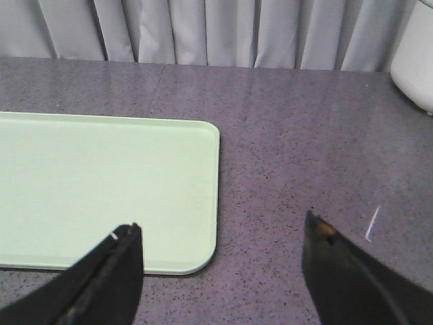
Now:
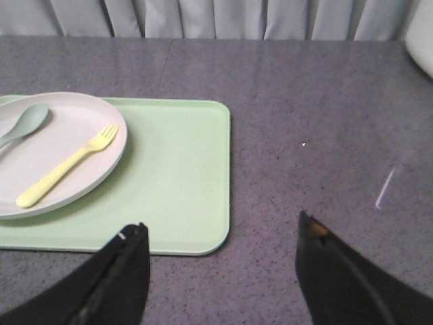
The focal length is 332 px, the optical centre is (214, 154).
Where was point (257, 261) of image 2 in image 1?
[244, 281]
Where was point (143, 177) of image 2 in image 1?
[128, 194]
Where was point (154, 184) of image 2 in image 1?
[139, 201]
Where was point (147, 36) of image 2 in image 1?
[140, 61]
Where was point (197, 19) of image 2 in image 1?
[190, 46]
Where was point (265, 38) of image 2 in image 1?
[255, 66]
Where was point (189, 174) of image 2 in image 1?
[176, 192]
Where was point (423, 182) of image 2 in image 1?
[414, 204]
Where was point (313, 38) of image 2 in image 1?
[302, 67]
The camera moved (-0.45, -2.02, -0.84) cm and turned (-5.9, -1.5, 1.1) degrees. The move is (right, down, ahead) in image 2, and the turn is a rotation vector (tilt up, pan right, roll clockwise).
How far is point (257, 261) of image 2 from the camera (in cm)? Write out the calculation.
In image 1: (244, 281)
Lens distortion: small
Without the rotation = (244, 281) rotated by (5.9, 1.5, -1.1) degrees = (254, 243)
Shift in y = 243 - 261 = -18 px
Pixels from centre = 243 - 154 = 89 px
Depth = (focal length · move down - pixels from centre · move ahead) / shift = (332 · (-2.02) - 89 · (-0.84)) / (-18) = (-670.64 - (-74.76)) / (-18) = -595.88 / (-18) = 33.1 cm
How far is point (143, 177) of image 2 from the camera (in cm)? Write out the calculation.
In image 1: (128, 194)
Lens distortion: small
Without the rotation = (128, 194) rotated by (5.9, 1.5, -1.1) degrees = (138, 161)
Shift in y = 161 - 177 = -16 px
Pixels from centre = 161 - 154 = 7 px
Depth = (focal length · move down - pixels from centre · move ahead) / shift = (332 · (-2.02) - 7 · (-0.84)) / (-16) = (-670.64 - (-5.88)) / (-16) = -664.76 / (-16) = 41.5 cm
